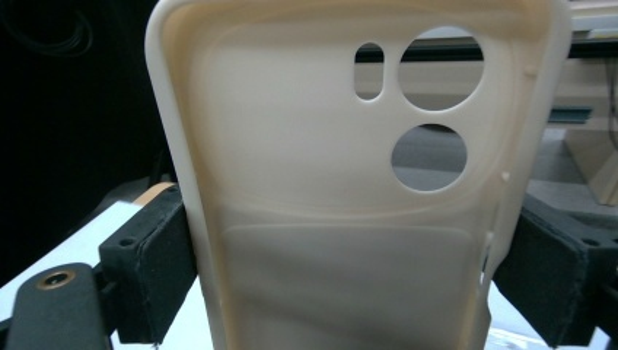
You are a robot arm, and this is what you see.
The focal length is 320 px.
Prompt: Is the camera closer to the case located at (350, 219) than to the point at (592, 123)?
Response: Yes.

Prompt: From this vantage point, how far off is the point at (94, 19) in centimeters? Roughly is fine.
Response: Around 127cm.

Prompt: So how far away from us is the point at (111, 156) in this picture in centimeters? Roughly is fine.
Response: Its depth is about 142cm.

Prompt: Give the depth of the point at (557, 155) relative to the camera. Give it in centimeters. Roughly is fine.
Response: 161cm or so.

